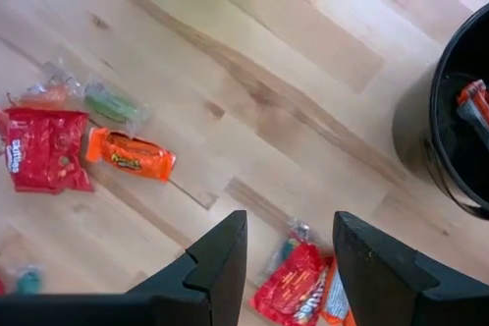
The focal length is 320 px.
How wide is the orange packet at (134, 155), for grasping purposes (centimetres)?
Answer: approx. 3.2 cm
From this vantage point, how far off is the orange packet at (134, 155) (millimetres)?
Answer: approx. 295 mm
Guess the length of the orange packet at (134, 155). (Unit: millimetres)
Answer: approx. 79 mm
